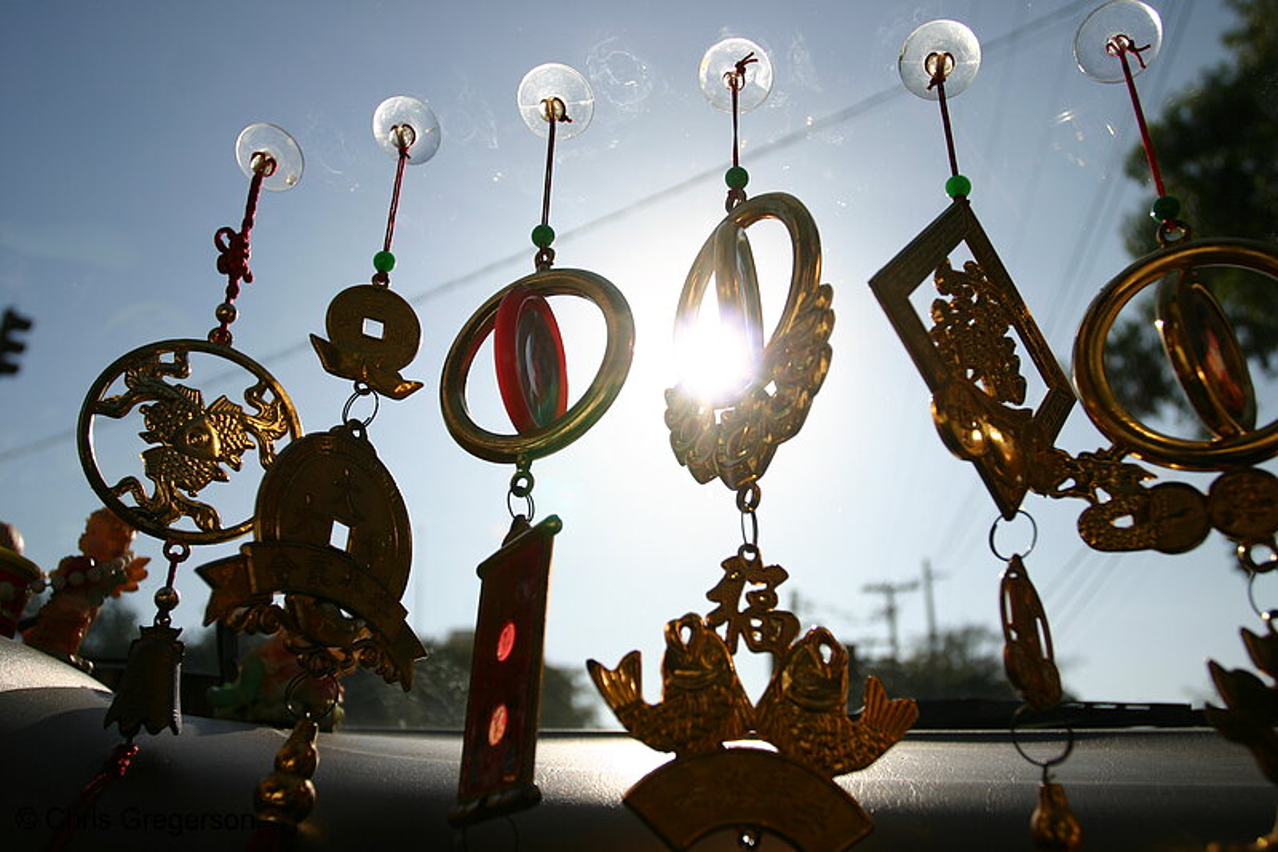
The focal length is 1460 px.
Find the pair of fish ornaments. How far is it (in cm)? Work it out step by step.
Position in the image: (772, 720)
Edges: (612, 710), (877, 758)
Size in pixels = sqrt((877 - 612)^2 + (758 - 710)^2) = 269 px
Actual size ≈ 7.6 cm
Distance = focal length * actual size / size in pixels = 1460 * 7.6 / 269 = 41.2 cm
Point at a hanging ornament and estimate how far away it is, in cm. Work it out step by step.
Position in the image: (529, 441)
Edges: (484, 819), (567, 71)
Size in pixels = sqrt((567 - 484)^2 + (819 - 71)^2) = 753 px
Actual size ≈ 25.4 cm
Distance = focal length * actual size / size in pixels = 1460 * 25.4 / 753 = 49.2 cm
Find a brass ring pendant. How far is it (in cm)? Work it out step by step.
Position in the image: (775, 362)
Edges: (727, 486), (781, 195)
Size in pixels = sqrt((781 - 727)^2 + (486 - 195)^2) = 296 px
Actual size ≈ 9.5 cm
Distance = focal length * actual size / size in pixels = 1460 * 9.5 / 296 = 46.9 cm
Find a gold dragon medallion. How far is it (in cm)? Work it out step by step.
Position in the image: (182, 437)
Edges: (107, 505), (261, 366)
Size in pixels = sqrt((261 - 107)^2 + (505 - 366)^2) = 207 px
Actual size ≈ 7.5 cm
Distance = focal length * actual size / size in pixels = 1460 * 7.5 / 207 = 52.9 cm
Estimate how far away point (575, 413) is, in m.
0.493
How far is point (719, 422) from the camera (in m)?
0.474
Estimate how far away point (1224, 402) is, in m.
0.443
